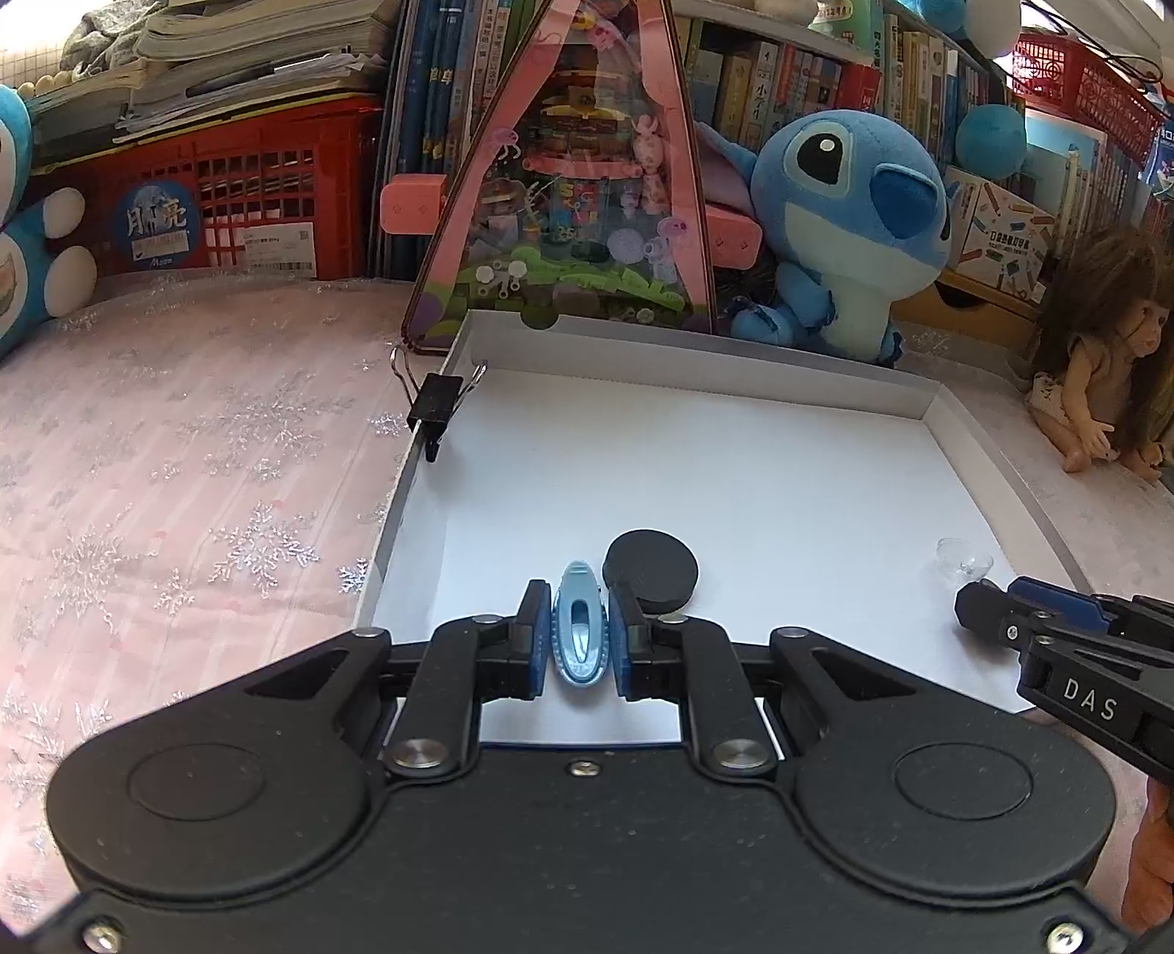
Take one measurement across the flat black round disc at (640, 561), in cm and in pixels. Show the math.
True size ≈ 3.4 cm
Edge pixels: (613, 541), (690, 597)
Size in the image = sqrt((690 - 613)^2 + (597 - 541)^2) = 95 px
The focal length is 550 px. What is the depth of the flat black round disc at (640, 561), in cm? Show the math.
Distance = focal length * true size / size in the image = 550 * 3.4 / 95 = 19.7 cm
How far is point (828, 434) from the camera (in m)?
0.287
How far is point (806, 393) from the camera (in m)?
0.306
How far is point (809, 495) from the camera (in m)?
0.244
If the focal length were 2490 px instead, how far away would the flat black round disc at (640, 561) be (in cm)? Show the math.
Distance = focal length * true size / size in the image = 2490 * 3.4 / 95 = 89.1 cm
